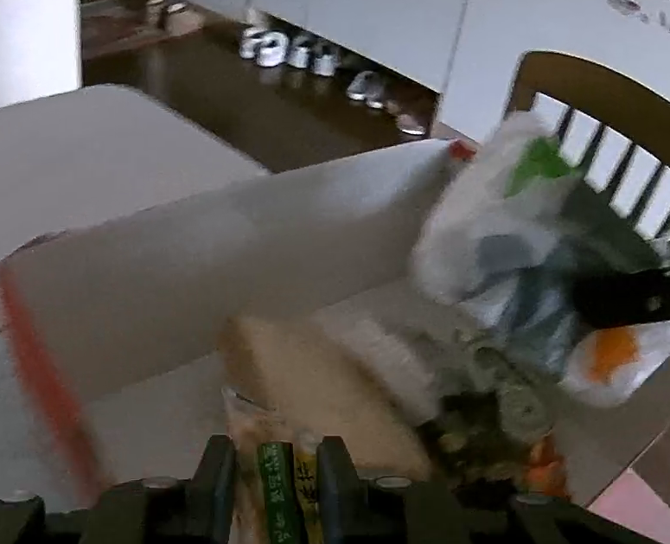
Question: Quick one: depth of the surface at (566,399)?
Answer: 0.376 m or so.

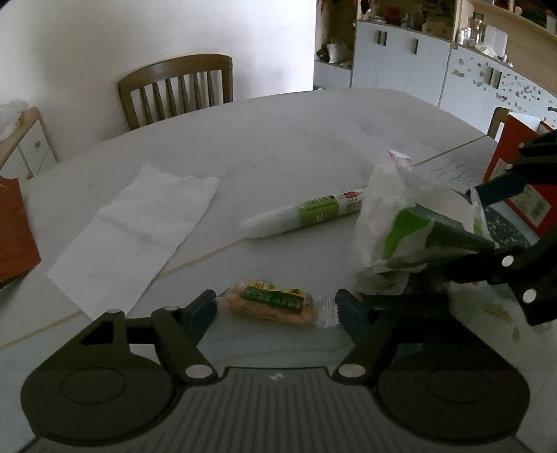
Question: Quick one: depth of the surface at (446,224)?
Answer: 0.111 m or so.

